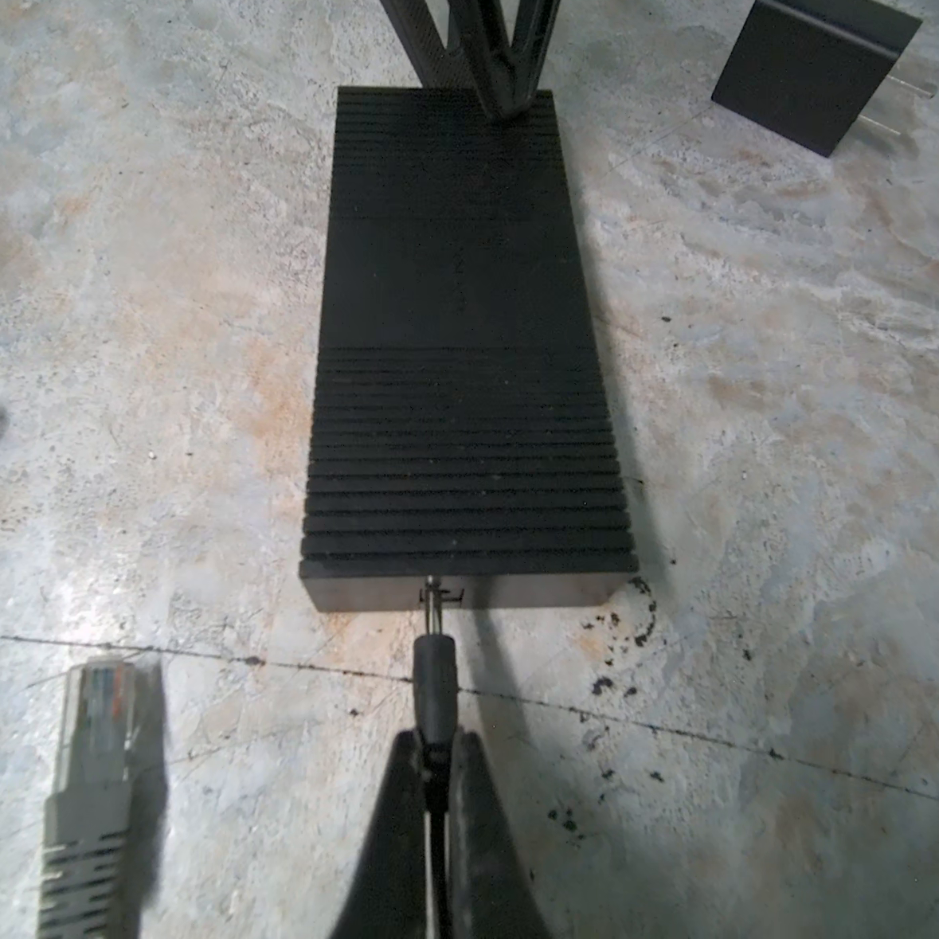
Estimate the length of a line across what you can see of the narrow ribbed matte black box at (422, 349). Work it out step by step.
True size ≈ 6.4 cm
Endpoints: (319, 349), (595, 349)
Size in pixels = 595 − 319 = 276 px
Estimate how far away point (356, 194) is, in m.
0.145
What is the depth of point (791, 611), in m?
0.129
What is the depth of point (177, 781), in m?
0.110
